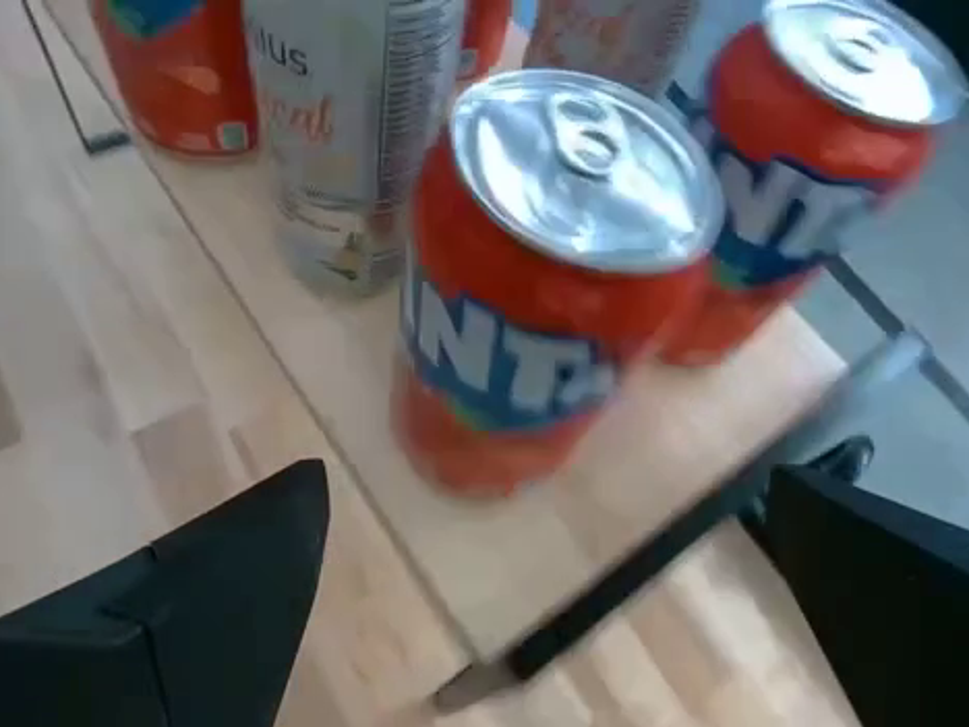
Prompt: If detections are sorted by top-left-origin y in descending order, which comes first, the red Fanta can seen at (172,40) or the carried can seen at (568,199)?
A) the red Fanta can B) the carried can
Response: B)

Prompt: If you covered the left half of this photo with your hand, would most of the red Fanta can seen at (172,40) still be visible?
A) no B) yes
Response: A)

Prompt: With only leftward moves allowed in the camera's view, which of the silver can seen at (353,59) or the red Fanta can seen at (172,40) should be moved to close the gap between them?
A) the red Fanta can B) the silver can
Response: B)

Prompt: If the photo were rotated 180 degrees, would the silver can seen at (353,59) be to the left or right of the carried can seen at (568,199)?
A) left B) right
Response: B)

Prompt: If paint floods the photo upward from the bottom, does the silver can seen at (353,59) stay clear of it longer than the carried can seen at (568,199)?
A) yes B) no
Response: A)

